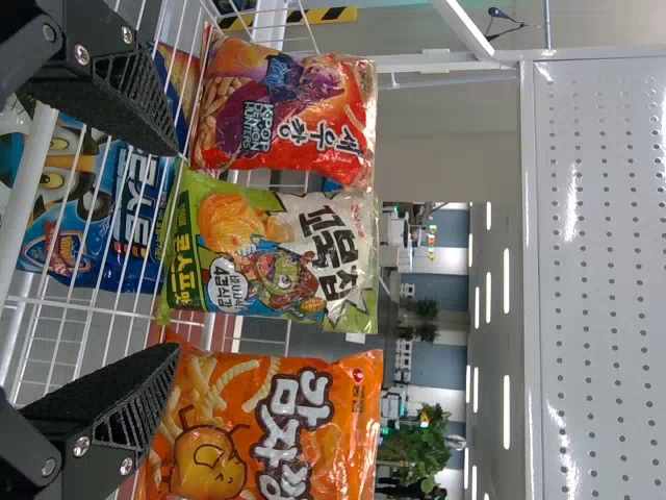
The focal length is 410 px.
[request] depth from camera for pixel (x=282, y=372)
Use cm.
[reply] 38.0
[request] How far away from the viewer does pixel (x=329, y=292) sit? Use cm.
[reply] 41.3
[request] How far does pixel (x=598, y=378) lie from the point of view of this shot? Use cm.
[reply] 37.2
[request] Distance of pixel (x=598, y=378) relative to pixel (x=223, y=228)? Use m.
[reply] 0.376
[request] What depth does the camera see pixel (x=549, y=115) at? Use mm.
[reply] 447
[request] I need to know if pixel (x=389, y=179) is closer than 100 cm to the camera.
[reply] Nope
